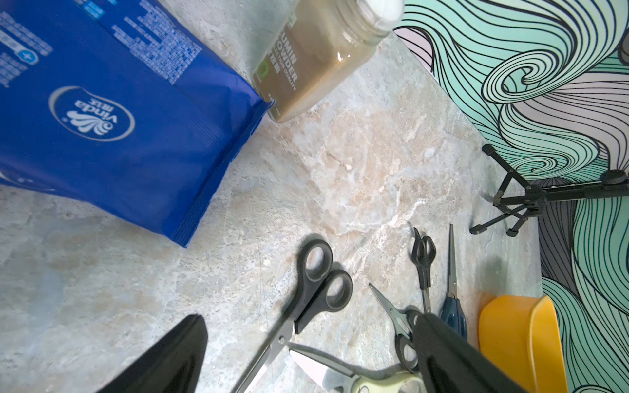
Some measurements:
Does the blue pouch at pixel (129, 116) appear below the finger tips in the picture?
No
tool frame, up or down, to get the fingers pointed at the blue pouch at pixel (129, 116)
Up
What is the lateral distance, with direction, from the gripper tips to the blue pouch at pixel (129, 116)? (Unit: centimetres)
Left 8.9 centimetres
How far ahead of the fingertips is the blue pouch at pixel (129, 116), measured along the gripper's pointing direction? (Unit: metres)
0.052 metres
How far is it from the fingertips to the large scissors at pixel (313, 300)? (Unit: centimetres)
8.9 centimetres
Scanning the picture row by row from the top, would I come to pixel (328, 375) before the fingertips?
No
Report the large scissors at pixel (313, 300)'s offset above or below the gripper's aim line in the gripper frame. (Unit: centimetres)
Down 6.2 centimetres
